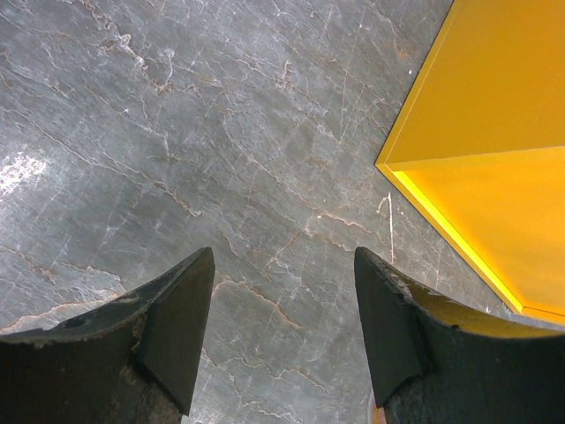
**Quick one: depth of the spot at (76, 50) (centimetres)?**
18.5

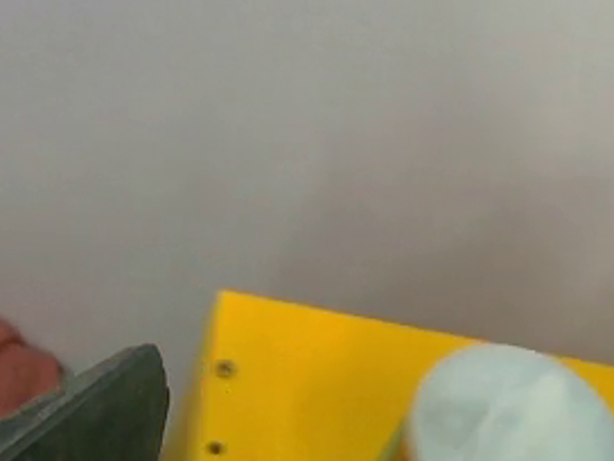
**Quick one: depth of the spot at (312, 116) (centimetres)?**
48.6

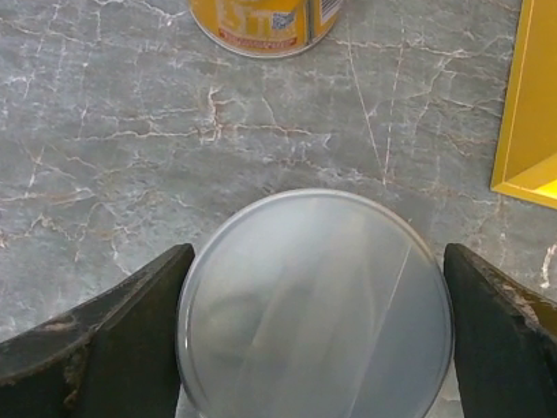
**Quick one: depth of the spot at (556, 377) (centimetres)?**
7.4

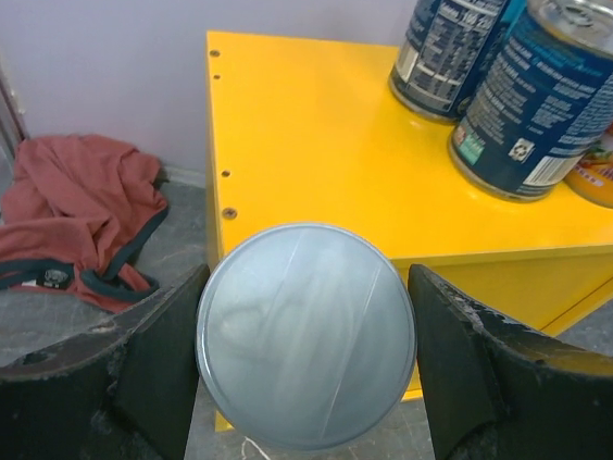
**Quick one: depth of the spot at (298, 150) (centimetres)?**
28.4

